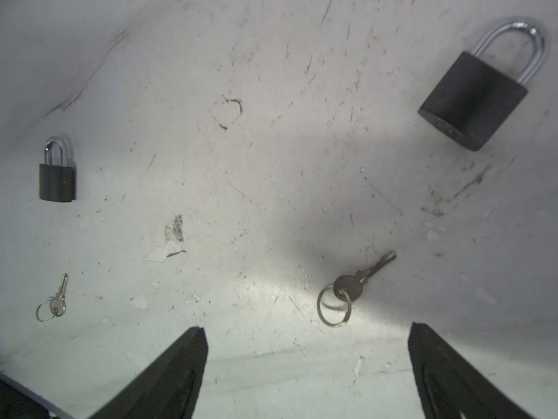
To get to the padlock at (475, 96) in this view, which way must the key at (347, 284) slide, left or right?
right
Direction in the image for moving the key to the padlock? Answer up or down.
up
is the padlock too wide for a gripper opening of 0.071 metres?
Nope
